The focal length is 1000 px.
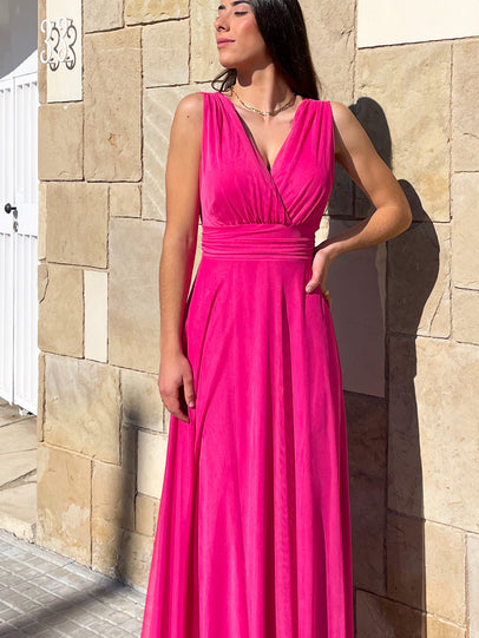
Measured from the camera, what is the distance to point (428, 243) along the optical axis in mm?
2573

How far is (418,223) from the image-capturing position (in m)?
2.59

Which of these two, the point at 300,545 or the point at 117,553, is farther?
the point at 117,553

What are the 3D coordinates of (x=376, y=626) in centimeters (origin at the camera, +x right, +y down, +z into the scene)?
(38, 85, 284)

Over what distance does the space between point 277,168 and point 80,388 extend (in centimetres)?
178

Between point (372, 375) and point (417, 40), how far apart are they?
915 mm

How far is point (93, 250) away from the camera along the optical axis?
3668 mm

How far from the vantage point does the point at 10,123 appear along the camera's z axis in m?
5.68

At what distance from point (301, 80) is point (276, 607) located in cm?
123

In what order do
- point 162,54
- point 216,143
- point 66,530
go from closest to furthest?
point 216,143, point 162,54, point 66,530

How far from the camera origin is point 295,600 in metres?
2.33

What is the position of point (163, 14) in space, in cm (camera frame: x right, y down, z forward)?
(-26, -102, 327)

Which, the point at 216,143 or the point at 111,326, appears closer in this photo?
the point at 216,143

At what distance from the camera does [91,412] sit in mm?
3759

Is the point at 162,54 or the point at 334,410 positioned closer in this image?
the point at 334,410

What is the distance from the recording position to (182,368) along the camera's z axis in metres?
2.35

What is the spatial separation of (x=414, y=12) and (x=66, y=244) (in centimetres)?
176

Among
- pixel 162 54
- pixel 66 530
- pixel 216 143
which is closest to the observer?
pixel 216 143

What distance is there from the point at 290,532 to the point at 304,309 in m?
0.51

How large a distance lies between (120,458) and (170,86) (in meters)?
1.33

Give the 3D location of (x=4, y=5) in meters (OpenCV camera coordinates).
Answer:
(-1.35, -1.80, 5.61)

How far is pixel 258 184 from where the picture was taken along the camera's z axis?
2252 mm

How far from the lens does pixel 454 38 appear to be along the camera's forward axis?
246cm
